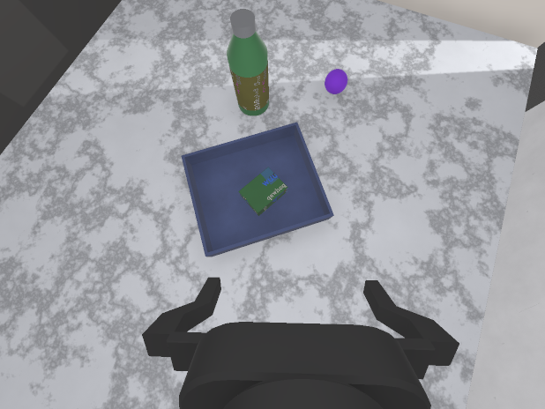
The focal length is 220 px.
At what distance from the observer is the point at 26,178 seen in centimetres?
37.9

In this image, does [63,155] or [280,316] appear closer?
[280,316]

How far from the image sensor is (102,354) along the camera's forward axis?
312 mm

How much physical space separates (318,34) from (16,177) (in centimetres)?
61.8

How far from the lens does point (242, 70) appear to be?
0.309 meters

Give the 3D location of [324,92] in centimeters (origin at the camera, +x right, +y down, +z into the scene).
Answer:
(9.7, -20.9, 41.5)

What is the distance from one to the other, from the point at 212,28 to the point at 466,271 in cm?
63.7

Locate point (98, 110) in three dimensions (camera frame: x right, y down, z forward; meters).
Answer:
(-0.325, -0.174, 0.411)

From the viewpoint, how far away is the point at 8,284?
337 millimetres

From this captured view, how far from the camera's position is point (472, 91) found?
413mm

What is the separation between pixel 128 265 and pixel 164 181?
14.6cm

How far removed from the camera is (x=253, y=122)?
402mm

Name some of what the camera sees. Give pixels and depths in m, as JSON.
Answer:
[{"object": "ball", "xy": [336, 81], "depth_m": 0.380}, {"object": "box", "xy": [263, 190], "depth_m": 0.341}, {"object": "tray", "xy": [239, 167], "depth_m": 0.377}, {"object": "bottle", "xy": [248, 63], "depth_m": 0.301}]

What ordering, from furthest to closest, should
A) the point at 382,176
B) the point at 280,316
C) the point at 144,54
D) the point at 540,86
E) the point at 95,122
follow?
the point at 540,86 → the point at 144,54 → the point at 95,122 → the point at 382,176 → the point at 280,316

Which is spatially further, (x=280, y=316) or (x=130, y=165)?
(x=130, y=165)

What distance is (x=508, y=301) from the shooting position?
417 mm

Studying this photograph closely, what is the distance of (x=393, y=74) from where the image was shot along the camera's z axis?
42.4cm

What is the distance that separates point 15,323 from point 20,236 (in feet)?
0.432
